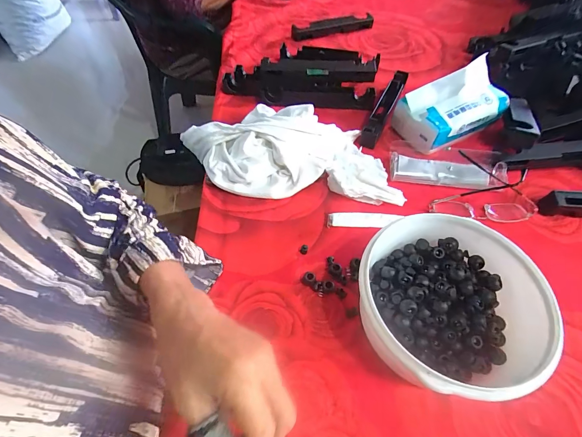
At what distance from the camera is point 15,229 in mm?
208

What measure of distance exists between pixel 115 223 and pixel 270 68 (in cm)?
38.1

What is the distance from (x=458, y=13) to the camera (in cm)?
70.5

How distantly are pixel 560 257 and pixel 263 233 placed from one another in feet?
1.169

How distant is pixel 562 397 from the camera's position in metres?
0.280

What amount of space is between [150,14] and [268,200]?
62.9 cm

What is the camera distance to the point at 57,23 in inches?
58.05

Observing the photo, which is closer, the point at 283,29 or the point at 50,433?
the point at 50,433

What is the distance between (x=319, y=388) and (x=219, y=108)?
0.448 metres

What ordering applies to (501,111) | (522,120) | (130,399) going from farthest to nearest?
(501,111)
(522,120)
(130,399)

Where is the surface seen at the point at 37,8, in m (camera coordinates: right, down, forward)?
(-1.118, -0.927, 1.372)

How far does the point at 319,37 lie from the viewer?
2.203 feet

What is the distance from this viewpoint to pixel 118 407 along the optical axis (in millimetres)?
222

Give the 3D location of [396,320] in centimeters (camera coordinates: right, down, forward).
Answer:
(10.1, 9.7, 29.5)

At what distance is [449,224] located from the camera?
31.5cm

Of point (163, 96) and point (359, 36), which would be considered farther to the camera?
point (163, 96)

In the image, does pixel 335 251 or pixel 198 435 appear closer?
pixel 198 435

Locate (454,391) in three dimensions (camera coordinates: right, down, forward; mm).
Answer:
(120, 127, 225)

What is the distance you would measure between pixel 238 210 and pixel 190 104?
1087mm

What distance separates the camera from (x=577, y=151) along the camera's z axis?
1.361 ft

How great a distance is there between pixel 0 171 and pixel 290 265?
10.30 inches

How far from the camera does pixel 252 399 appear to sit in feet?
0.642

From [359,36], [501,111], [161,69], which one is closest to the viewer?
[501,111]
